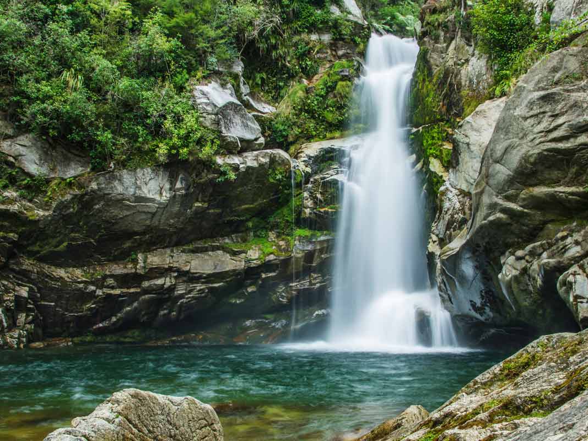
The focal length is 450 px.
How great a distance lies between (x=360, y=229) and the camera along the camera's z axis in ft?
60.0

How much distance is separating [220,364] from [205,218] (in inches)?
250

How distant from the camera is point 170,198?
1651 centimetres

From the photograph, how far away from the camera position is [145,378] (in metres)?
10.9

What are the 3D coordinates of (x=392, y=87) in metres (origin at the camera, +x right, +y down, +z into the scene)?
(4.57, -6.13, 20.94)

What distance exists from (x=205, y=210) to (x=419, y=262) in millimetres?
8454

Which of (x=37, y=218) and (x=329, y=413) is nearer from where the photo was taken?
(x=329, y=413)

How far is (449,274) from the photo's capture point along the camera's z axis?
43.5 ft

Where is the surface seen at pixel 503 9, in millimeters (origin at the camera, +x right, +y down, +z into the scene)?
(6741, -6798, 14492)

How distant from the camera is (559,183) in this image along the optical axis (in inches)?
389

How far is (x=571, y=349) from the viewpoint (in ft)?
13.8

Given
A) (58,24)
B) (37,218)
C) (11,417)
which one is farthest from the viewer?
(58,24)

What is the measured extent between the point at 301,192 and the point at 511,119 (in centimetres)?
977

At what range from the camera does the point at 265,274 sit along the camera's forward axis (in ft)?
59.7

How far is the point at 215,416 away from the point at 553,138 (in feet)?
29.8

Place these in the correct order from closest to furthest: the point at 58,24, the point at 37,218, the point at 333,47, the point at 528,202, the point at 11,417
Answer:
the point at 11,417, the point at 528,202, the point at 37,218, the point at 58,24, the point at 333,47

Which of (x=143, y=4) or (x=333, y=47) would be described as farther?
(x=333, y=47)

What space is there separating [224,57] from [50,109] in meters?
7.70

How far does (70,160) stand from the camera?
15992 mm

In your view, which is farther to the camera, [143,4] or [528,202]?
[143,4]

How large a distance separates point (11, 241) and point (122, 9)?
34.6 feet

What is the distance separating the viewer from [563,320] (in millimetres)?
10853

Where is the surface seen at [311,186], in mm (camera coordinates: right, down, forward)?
(727, -1452, 19147)
